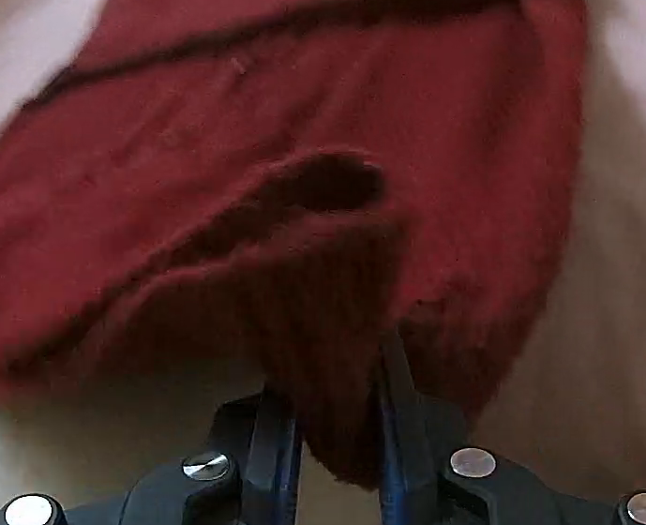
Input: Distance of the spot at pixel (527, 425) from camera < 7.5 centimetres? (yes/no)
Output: No.
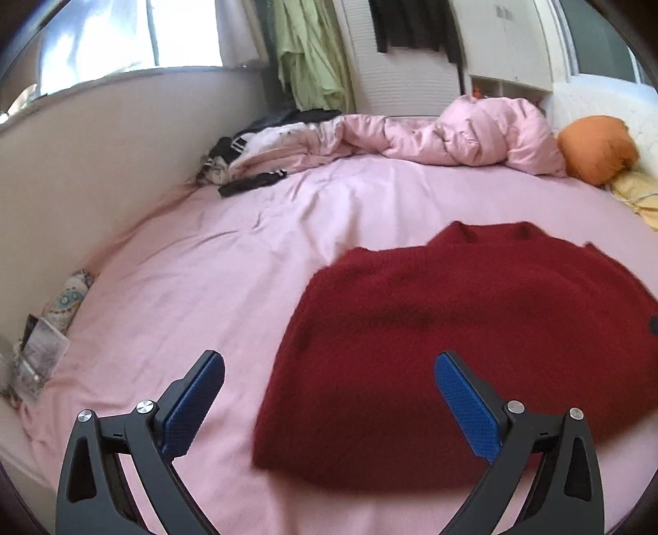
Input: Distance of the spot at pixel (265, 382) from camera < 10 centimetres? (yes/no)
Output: No.
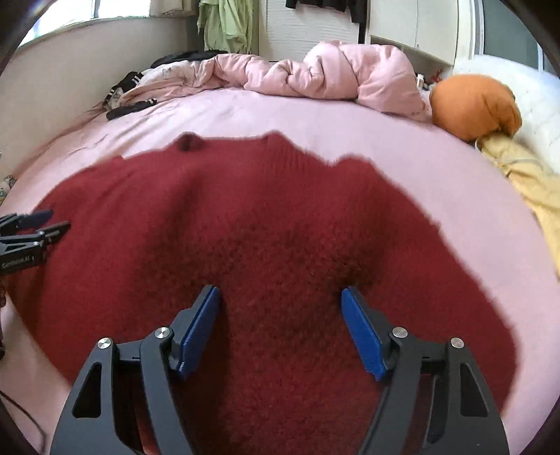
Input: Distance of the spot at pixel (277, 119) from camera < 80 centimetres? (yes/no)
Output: Yes.
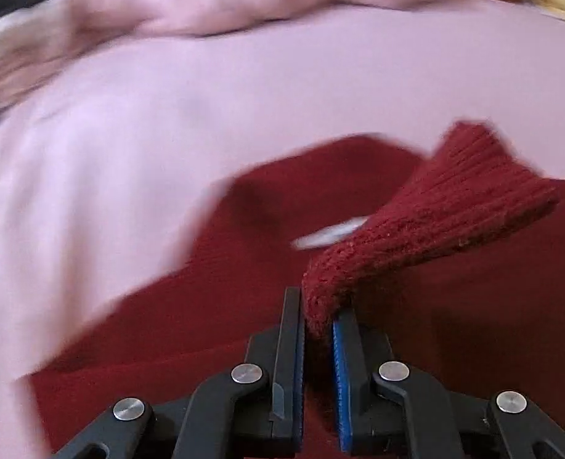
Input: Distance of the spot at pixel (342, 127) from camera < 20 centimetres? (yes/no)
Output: No.
